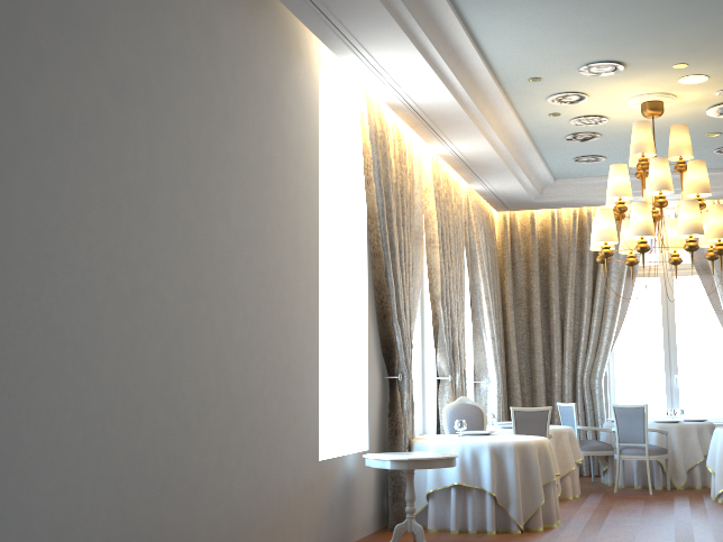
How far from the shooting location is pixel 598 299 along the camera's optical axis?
15.0 metres

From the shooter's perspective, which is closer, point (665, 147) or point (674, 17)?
point (674, 17)

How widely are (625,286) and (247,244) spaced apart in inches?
378

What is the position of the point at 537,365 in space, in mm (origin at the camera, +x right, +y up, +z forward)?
(2677, -1433, 15176)

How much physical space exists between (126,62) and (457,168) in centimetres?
757

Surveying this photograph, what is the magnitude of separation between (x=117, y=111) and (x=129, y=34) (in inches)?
18.6

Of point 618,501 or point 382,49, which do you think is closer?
point 382,49

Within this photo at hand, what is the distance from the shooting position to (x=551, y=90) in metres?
10.0

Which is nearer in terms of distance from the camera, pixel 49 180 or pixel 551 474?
pixel 49 180

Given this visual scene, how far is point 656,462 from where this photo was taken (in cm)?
1302

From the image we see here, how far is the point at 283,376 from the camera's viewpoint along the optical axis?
739 centimetres

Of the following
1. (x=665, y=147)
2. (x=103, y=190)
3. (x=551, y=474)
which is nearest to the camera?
(x=103, y=190)

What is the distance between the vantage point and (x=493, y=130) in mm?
10858

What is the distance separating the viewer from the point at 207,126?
6.30m

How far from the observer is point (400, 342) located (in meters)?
9.77

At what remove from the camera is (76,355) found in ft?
15.9

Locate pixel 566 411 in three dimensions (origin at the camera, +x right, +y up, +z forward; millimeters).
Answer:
(2797, -1912, 13616)

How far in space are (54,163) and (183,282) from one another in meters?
1.40

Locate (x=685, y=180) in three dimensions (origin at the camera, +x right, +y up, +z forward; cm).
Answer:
(340, 96, 1038)

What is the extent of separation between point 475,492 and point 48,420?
551 cm

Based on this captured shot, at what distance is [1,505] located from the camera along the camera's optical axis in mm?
4278

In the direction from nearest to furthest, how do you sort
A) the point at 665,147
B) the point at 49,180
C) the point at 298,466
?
the point at 49,180
the point at 298,466
the point at 665,147

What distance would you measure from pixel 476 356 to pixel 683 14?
23.6 ft
